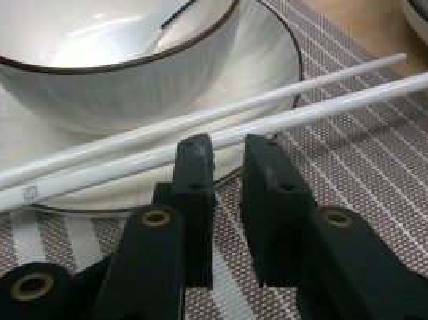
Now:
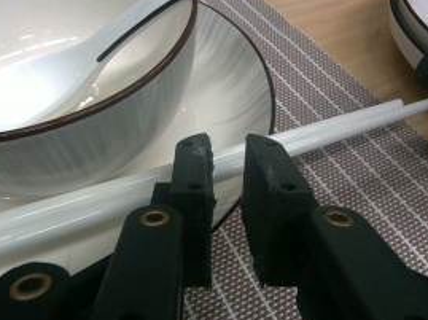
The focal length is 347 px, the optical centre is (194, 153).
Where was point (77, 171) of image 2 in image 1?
[155, 104]
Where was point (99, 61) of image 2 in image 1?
[162, 28]
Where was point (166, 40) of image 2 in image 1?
[211, 15]
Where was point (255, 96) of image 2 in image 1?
[284, 61]
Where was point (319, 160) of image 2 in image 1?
[339, 116]
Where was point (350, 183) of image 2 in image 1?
[367, 134]
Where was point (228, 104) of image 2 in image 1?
[261, 70]
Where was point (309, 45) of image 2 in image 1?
[329, 25]
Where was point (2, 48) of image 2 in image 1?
[76, 25]
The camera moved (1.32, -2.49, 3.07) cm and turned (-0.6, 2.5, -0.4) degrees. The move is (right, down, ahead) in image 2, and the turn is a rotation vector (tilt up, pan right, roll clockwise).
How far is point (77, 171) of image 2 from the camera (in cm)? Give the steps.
Match in image 1: (155, 104)
Lens distortion: small
With the camera's turn undone = (155, 104) rotated by (0.6, -2.5, 0.4) degrees = (140, 100)
Parallax in y = 100 - 171 = -71 px
Pixels from centre = 100 - 153 = -53 px
Depth = (focal length * move down - pixels from centre * move ahead) / parallax = (347 * (-2.49) - (-53) * 3.07) / (-71) = (-864.03 - (-162.71)) / (-71) = -701.32 / (-71) = 9.9 cm
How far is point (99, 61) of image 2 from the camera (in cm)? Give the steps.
Match in image 1: (162, 28)
Lens distortion: small
With the camera's turn undone = (162, 28) rotated by (0.6, -2.5, 0.4) degrees = (147, 23)
Parallax in x = 147 - 99 = 48 px
Pixels from centre = 147 - 194 = -47 px
Depth = (focal length * move right - pixels from centre * move ahead) / parallax = (347 * 1.32 - (-47) * 3.07) / 48 = (458.04 - (-144.29)) / 48 = 602.33 / 48 = 12.5 cm
